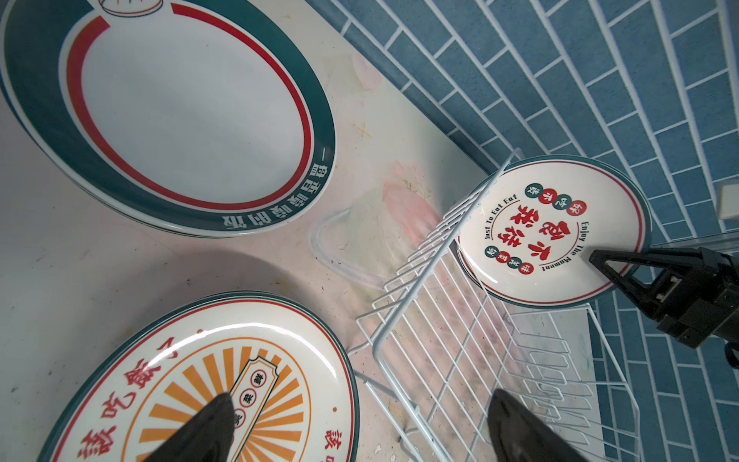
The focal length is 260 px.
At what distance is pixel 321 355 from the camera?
211 mm

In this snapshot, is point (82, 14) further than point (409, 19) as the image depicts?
No

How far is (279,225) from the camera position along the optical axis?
197mm

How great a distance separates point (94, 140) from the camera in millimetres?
160

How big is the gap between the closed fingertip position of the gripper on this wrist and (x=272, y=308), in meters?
0.12

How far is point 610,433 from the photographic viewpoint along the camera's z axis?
63.5 centimetres

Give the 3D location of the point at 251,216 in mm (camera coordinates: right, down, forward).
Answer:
(-81, -25, 194)

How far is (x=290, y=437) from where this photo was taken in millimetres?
192

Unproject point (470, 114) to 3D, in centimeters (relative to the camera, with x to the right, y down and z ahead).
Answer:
(19.6, -22.8, 45.6)

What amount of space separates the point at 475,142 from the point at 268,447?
545 millimetres

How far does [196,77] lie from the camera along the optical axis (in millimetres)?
217

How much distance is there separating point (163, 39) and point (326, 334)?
0.838ft

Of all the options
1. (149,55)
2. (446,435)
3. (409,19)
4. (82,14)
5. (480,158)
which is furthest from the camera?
(480,158)

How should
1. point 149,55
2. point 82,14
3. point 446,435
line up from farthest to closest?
point 446,435
point 149,55
point 82,14

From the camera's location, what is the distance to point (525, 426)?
7.4 cm

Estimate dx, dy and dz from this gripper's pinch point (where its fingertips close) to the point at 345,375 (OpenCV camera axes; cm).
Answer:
(-1.1, 4.5, 12.2)

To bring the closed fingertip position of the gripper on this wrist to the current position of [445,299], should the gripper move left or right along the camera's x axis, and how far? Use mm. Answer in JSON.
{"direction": "right", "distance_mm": 124}

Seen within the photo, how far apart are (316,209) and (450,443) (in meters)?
0.31

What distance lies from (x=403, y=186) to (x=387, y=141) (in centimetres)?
6.6

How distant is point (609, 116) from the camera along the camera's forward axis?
0.41 m

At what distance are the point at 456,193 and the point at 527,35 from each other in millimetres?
210

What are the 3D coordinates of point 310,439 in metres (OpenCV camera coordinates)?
(-0.037, 0.133, 0.197)

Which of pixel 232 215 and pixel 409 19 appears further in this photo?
pixel 409 19

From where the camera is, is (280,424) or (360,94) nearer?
(280,424)

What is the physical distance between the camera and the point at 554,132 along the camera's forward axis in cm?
45.5

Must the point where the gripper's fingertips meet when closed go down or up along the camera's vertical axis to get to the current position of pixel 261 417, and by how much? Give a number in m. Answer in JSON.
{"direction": "down", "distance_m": 0.058}

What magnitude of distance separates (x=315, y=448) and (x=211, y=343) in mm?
108
